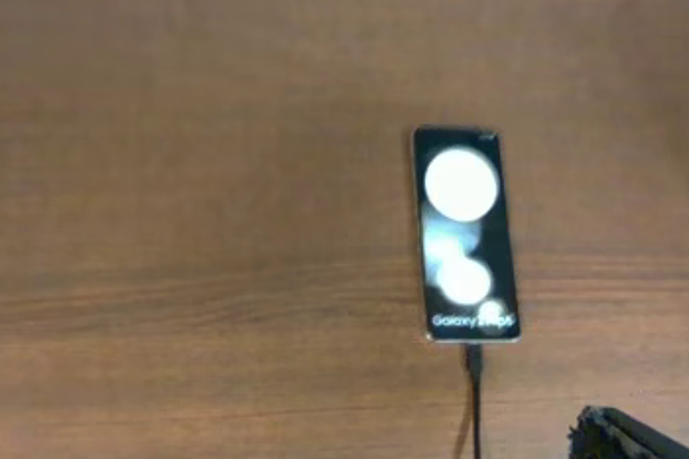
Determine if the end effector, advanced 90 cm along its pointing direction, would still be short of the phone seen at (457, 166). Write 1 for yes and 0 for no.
0
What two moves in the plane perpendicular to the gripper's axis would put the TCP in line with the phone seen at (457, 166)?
Right 13.2 cm, down 11.5 cm
